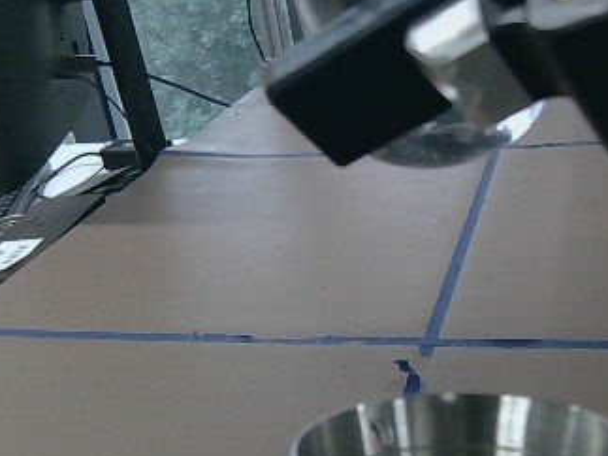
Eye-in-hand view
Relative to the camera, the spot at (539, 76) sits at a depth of 0.110 m.
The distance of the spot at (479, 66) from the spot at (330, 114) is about 0.031 m.
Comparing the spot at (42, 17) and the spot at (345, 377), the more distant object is the spot at (42, 17).
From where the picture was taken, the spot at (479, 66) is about 0.113 m away.
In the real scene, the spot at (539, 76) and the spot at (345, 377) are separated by 0.471 m, point to point.
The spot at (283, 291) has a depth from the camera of 0.699 m.
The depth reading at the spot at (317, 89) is 0.136 m.
